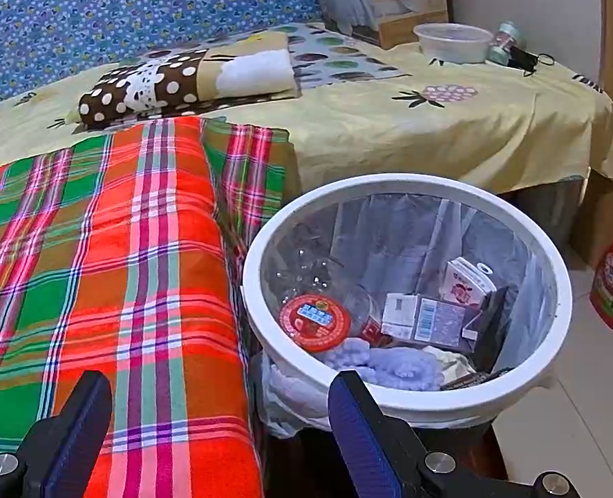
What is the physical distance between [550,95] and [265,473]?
90.5 cm

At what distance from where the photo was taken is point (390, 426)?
9.3 centimetres

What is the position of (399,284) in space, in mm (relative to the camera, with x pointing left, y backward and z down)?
(-93, -417, 34)

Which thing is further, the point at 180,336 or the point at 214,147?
the point at 214,147

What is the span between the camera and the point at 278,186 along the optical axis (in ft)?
1.959

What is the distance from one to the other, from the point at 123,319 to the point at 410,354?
191 mm

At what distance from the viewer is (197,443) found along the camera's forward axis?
0.194 meters

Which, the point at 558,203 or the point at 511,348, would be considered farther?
the point at 558,203

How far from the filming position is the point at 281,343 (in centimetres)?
24.2

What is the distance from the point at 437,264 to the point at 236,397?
9.97 inches

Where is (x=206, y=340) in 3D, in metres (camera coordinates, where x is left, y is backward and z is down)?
(0.060, -0.249, 0.056)

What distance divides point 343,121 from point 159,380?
0.588 meters

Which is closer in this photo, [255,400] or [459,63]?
[255,400]

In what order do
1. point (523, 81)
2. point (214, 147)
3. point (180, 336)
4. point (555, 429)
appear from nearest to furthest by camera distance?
point (180, 336) → point (214, 147) → point (555, 429) → point (523, 81)

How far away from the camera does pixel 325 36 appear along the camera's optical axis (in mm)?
1292

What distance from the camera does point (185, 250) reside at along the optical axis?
31.8cm

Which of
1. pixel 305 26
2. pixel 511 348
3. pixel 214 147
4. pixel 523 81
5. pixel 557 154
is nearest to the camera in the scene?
pixel 511 348

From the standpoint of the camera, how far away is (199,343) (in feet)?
0.806

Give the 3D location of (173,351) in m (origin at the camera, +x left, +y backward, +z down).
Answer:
(0.078, -0.239, 0.061)

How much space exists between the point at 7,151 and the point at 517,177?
113.2cm

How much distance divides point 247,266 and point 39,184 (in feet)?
1.083

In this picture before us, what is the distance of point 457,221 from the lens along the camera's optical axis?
0.378 metres

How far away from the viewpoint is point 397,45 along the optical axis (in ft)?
3.861
